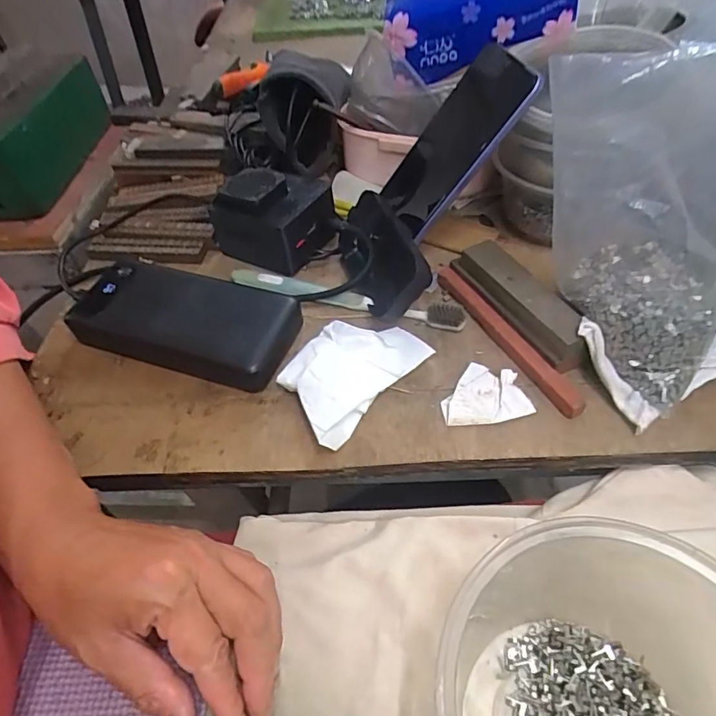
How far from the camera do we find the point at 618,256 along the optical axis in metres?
0.34

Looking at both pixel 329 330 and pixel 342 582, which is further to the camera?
pixel 329 330

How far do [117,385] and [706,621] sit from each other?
0.37 metres

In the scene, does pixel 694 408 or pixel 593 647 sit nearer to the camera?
pixel 593 647

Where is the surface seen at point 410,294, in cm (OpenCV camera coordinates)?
(3.6, -4.3, 33.8)

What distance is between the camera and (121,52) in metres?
1.96

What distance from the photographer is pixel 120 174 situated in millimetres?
490

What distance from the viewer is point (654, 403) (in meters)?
0.30

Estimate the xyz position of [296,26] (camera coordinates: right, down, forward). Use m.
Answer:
(-0.098, -0.529, 0.816)

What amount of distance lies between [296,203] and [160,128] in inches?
10.28

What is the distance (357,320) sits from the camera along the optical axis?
0.36 metres

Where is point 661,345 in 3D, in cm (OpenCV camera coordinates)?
(17.5, -0.7, 28.3)

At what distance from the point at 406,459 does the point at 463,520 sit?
0.05 m

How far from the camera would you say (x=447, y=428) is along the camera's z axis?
299 millimetres

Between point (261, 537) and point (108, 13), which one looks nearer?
point (261, 537)

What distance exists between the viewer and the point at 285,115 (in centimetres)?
44.8

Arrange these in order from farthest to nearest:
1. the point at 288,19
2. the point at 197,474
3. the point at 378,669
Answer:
the point at 288,19, the point at 197,474, the point at 378,669

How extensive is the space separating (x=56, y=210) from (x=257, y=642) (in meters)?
0.52

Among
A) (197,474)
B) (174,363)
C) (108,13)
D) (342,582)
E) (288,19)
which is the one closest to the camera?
(342,582)

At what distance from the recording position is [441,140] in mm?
480

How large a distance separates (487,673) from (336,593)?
0.09 meters

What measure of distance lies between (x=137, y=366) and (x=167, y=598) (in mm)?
187

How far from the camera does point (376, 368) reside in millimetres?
314
